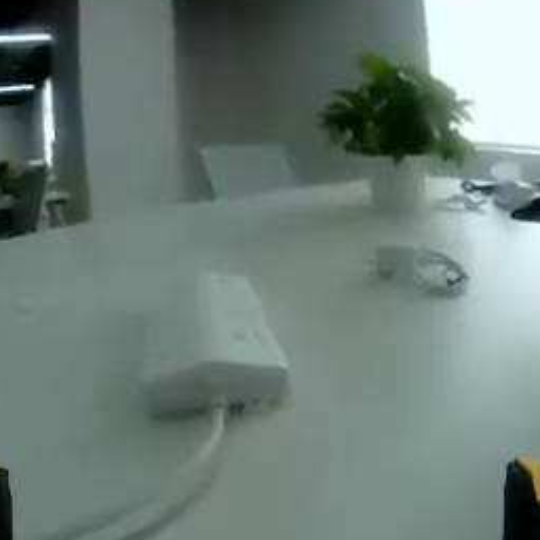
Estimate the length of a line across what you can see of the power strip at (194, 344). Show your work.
Physical size ≈ 8.4 cm
Edges: (145, 350), (272, 335)
Size in pixels = √((272 − 145)² + (350 − 335)²) = 128 px
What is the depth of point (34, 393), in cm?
25.3
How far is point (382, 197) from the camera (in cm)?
100.8
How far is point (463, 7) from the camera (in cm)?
204.7
